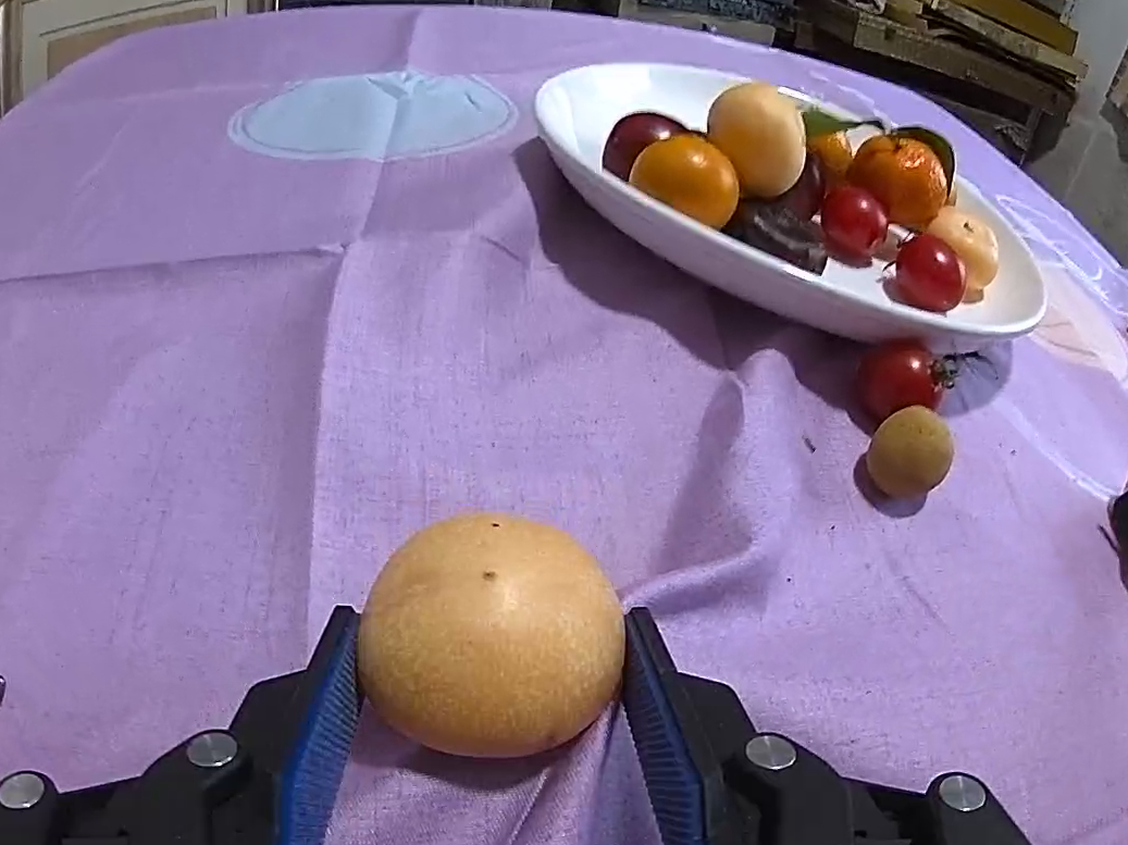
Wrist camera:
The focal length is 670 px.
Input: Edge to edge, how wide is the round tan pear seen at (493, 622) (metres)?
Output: 0.044 metres
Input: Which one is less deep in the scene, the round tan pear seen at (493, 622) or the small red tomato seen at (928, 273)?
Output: the round tan pear
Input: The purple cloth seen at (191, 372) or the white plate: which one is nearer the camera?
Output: the purple cloth
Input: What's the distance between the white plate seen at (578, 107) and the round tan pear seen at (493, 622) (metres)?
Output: 0.277 metres
